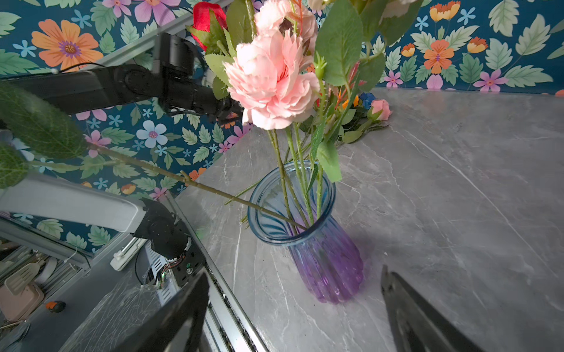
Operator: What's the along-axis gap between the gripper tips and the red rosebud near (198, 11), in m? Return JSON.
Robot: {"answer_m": 0.281}
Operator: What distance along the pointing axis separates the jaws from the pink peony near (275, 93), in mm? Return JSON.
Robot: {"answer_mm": 83}
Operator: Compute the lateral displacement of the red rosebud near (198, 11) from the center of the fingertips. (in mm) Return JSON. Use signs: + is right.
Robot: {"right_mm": -132}
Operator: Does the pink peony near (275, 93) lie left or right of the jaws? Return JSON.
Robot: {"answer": "left"}
